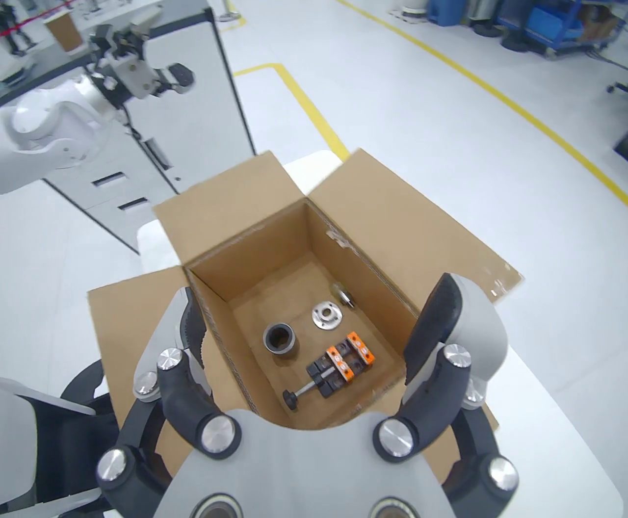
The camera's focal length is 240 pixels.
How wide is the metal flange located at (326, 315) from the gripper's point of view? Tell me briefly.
Just about 56 millimeters.
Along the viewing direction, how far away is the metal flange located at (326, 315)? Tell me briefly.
465 millimeters or so.
